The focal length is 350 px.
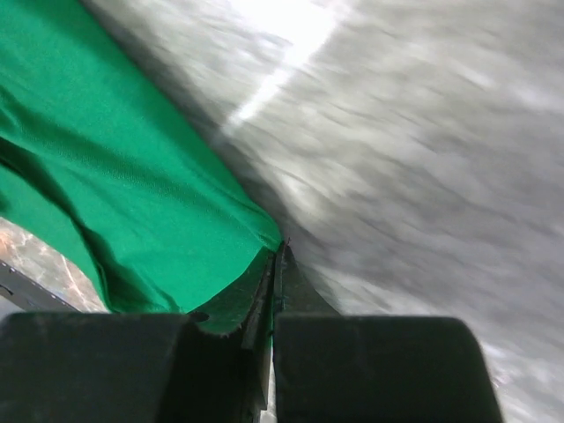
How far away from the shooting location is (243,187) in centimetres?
14.0

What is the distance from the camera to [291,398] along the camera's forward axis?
0.029 metres

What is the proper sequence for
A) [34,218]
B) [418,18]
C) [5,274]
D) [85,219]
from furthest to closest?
[5,274]
[34,218]
[85,219]
[418,18]

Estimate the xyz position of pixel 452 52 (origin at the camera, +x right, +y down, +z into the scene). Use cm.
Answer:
(3.9, -3.7, 8.2)

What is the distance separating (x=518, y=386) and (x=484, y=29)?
0.484 feet

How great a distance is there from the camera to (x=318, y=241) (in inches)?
5.58

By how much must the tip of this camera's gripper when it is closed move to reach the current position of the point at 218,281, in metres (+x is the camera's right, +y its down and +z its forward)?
(-0.033, 0.021, 0.039)

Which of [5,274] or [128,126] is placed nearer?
[128,126]

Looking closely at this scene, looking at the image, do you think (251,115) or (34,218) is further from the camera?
(34,218)

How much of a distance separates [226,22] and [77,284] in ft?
0.972

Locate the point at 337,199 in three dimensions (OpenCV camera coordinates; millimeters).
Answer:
(18, -4, 124)

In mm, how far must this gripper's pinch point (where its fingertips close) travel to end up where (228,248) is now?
28

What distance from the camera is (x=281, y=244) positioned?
14.4 centimetres

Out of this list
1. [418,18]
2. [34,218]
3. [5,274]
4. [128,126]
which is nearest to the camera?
[418,18]

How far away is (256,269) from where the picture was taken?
0.372ft

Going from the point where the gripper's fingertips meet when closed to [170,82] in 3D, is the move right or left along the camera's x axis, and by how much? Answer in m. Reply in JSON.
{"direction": "left", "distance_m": 0.037}

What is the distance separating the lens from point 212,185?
13.8cm

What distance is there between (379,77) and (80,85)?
4.58 inches

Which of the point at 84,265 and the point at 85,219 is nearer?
the point at 85,219

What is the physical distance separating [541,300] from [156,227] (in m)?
0.170

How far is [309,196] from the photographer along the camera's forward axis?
0.129 m

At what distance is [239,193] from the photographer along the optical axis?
136 mm

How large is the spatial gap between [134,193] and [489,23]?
15.3cm

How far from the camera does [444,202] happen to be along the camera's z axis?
10.7 centimetres

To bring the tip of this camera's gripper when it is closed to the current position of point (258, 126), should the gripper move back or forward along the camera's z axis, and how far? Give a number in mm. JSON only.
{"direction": "back", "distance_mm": 31}

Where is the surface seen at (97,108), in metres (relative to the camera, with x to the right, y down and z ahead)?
(-0.079, -0.041, 0.141)

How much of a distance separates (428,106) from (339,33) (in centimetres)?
3.0
